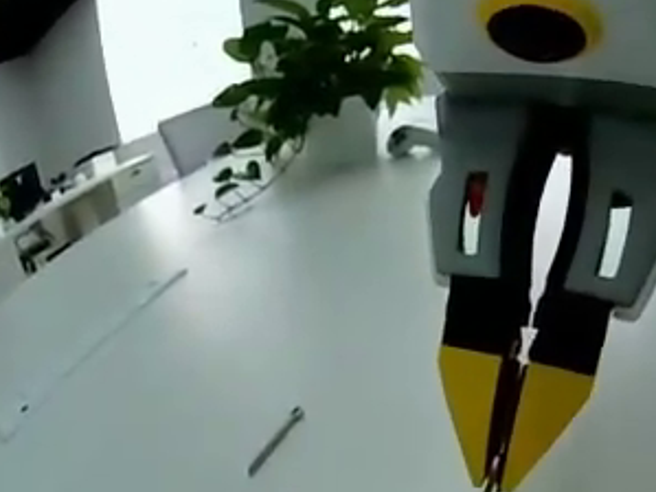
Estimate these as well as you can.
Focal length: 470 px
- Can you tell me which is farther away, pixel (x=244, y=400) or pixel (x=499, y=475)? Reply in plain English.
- Farther: pixel (x=244, y=400)
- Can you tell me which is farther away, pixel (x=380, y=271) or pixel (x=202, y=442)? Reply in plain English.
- Farther: pixel (x=380, y=271)
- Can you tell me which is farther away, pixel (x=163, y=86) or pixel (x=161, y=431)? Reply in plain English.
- Farther: pixel (x=163, y=86)
